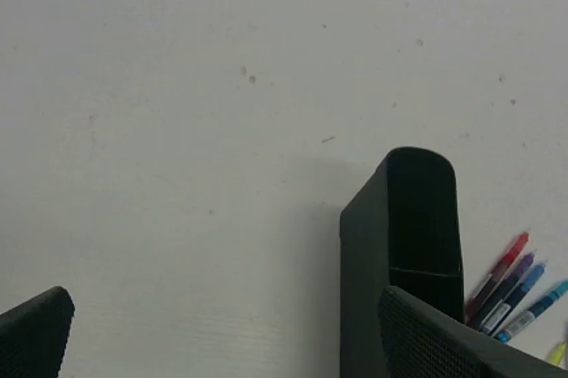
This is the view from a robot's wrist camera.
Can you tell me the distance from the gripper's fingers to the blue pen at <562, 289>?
The gap between the jaw tips and the blue pen at <562, 289> is about 0.405 m.
